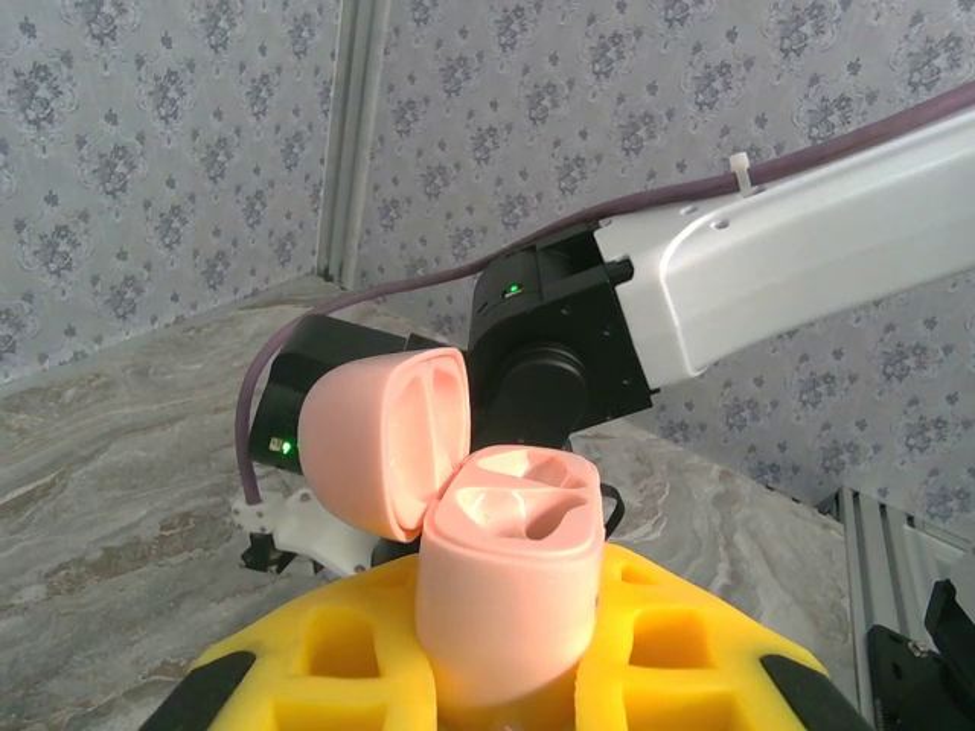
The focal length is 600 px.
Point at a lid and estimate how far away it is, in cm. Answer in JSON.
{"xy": [384, 422], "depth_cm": 5.8}
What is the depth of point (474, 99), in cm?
70.4
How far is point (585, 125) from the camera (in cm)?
65.7
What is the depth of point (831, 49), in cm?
53.0
